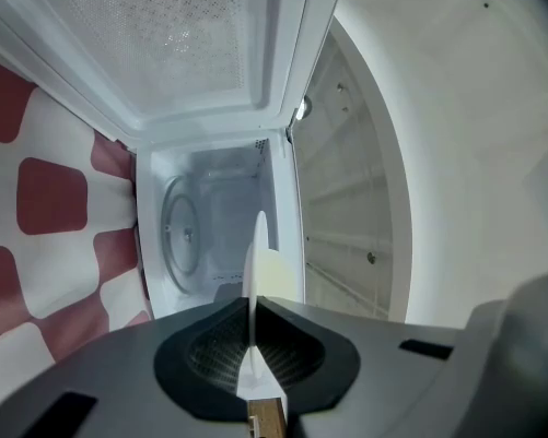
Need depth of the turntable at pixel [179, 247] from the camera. 10.4 inches
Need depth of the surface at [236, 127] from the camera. 7.5 inches
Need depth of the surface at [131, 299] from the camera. 6.8 inches
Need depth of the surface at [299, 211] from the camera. 9.1 inches
